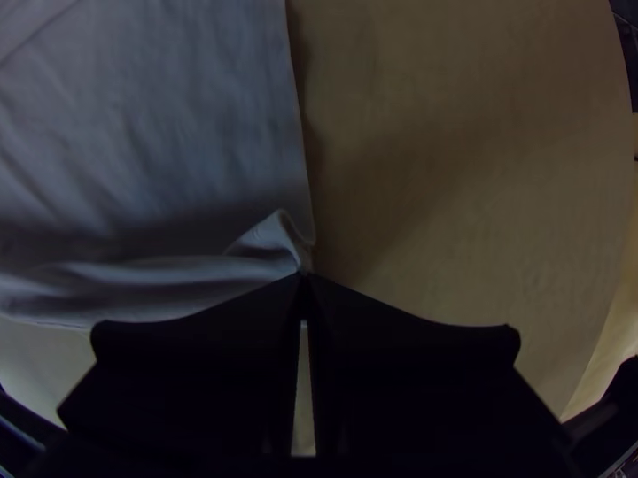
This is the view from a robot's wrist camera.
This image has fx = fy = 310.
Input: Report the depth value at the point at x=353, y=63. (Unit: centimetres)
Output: 14.5
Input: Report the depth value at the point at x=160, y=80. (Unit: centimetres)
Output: 14.3
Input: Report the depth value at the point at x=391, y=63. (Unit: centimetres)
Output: 14.5
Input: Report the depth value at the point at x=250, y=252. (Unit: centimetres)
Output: 15.7
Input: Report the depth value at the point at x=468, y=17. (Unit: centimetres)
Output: 13.5
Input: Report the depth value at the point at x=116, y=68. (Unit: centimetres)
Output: 13.7
